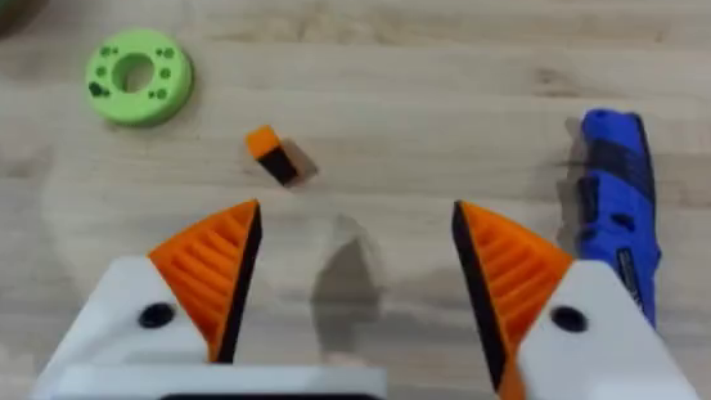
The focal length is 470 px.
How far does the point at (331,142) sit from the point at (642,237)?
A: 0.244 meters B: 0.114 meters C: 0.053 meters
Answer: A
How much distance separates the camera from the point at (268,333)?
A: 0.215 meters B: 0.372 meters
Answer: B
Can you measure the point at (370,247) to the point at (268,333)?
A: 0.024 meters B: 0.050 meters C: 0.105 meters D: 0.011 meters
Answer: C
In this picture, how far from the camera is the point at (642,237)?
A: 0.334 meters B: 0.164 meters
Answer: A
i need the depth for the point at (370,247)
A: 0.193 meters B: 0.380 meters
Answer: B
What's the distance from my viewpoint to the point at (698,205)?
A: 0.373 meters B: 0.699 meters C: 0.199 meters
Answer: A
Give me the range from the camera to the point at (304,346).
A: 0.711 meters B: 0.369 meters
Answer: B
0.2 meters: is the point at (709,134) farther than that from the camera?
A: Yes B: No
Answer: A
